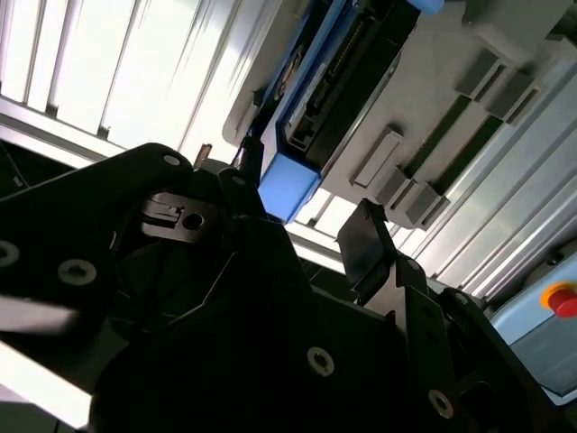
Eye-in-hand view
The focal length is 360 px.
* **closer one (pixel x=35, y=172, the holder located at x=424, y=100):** the holder located at x=424, y=100
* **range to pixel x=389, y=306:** 10.2 cm
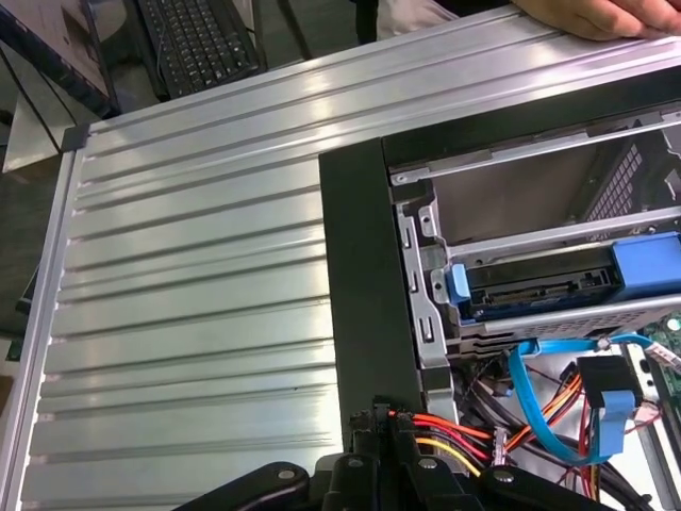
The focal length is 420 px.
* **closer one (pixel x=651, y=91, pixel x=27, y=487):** pixel x=651, y=91
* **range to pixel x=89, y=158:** 54.5 cm
